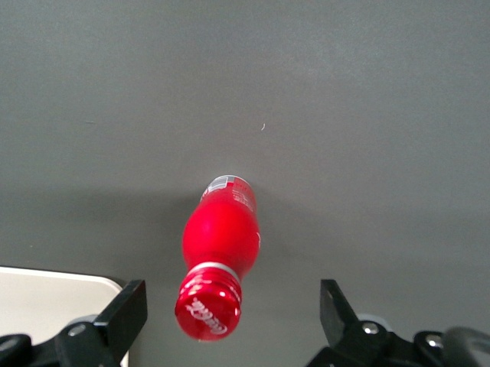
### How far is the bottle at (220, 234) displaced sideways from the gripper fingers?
Around 6mm left.

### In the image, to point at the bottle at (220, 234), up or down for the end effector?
Move the hand up.

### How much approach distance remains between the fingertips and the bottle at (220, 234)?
About 12mm.

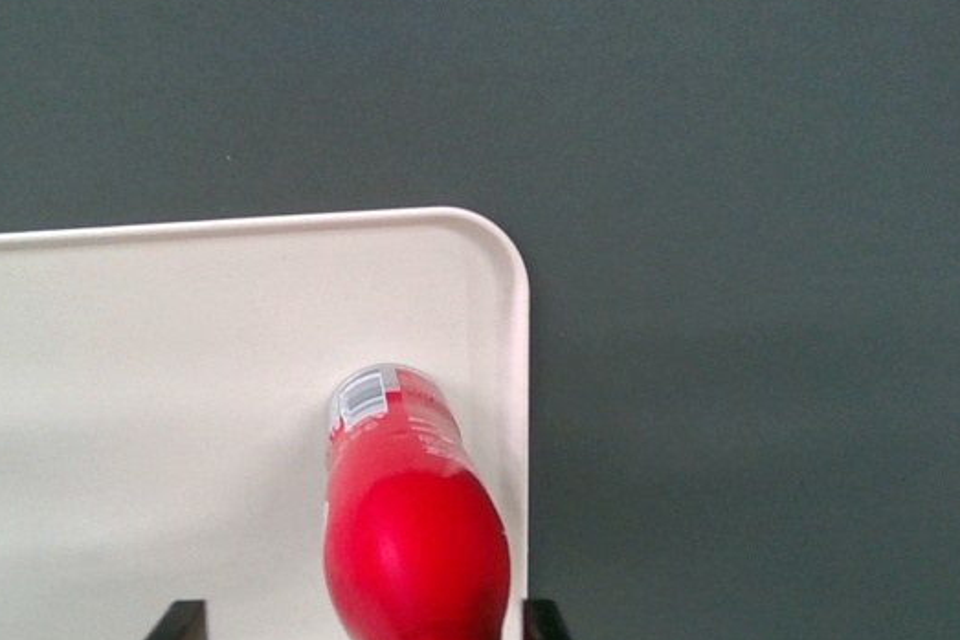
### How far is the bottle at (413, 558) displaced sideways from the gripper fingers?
Around 13mm right.

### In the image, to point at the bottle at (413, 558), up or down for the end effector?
Move the hand up.

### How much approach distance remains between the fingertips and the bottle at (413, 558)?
About 8mm.

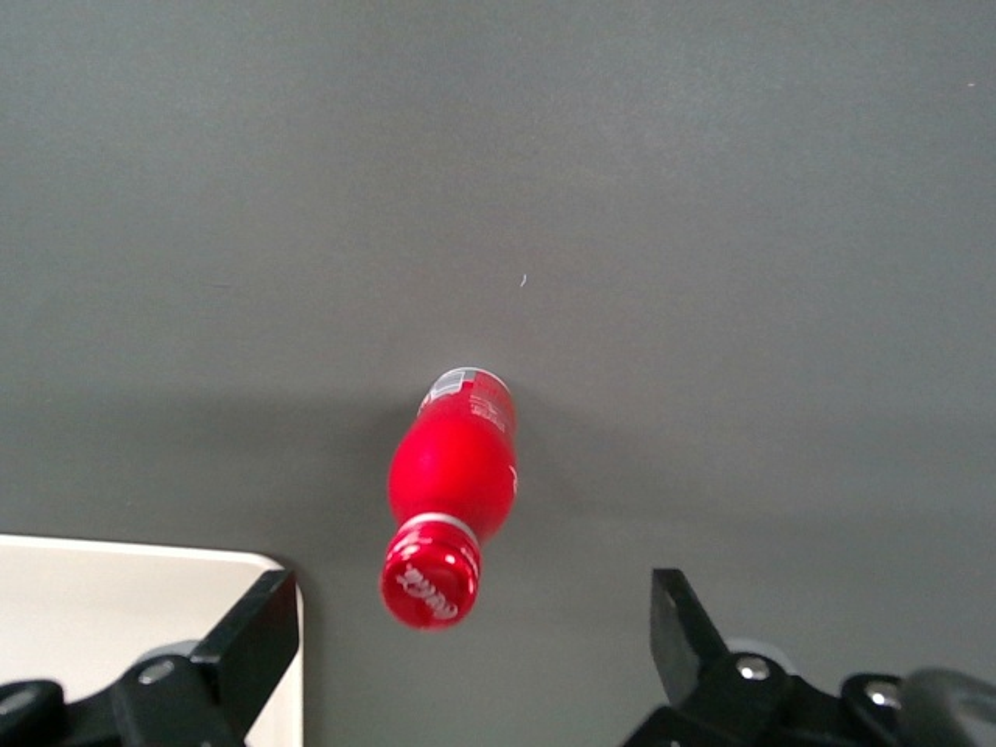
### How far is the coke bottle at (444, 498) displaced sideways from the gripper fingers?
Around 11mm left.

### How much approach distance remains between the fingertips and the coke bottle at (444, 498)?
About 44mm.

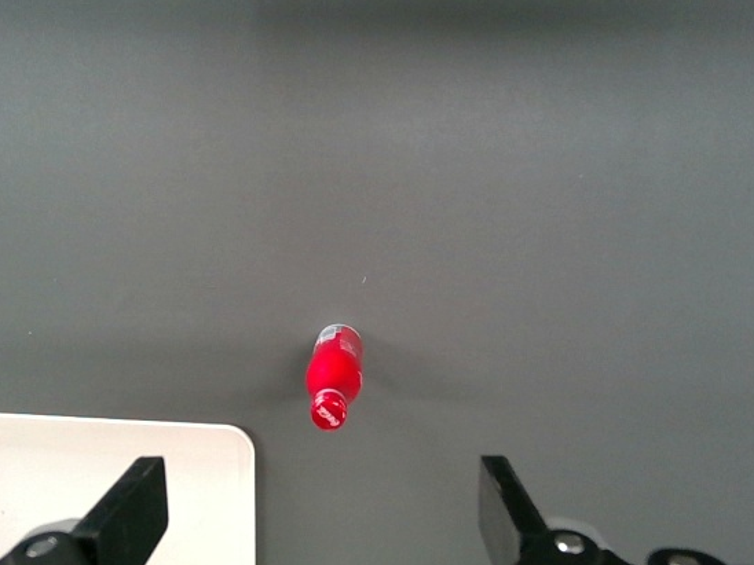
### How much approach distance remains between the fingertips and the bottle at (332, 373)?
About 301mm.

